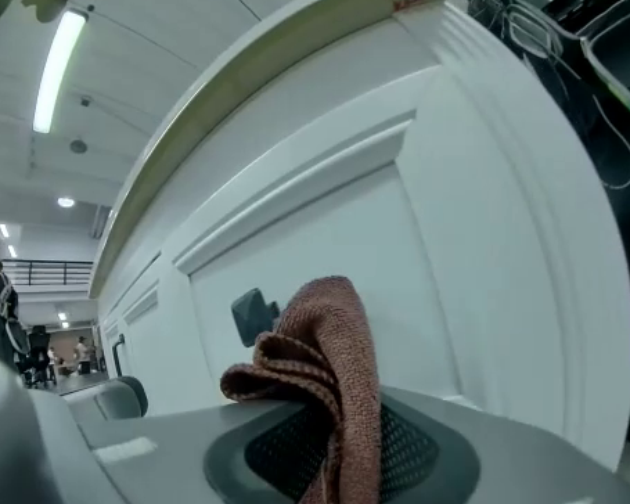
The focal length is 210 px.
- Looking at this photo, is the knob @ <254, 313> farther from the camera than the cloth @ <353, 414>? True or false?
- True
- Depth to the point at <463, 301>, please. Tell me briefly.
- Estimated at 7.7 centimetres.
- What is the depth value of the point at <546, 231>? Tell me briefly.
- Somewhere near 5.9 centimetres.
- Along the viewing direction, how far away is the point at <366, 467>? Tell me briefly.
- Maybe 5.5 centimetres.
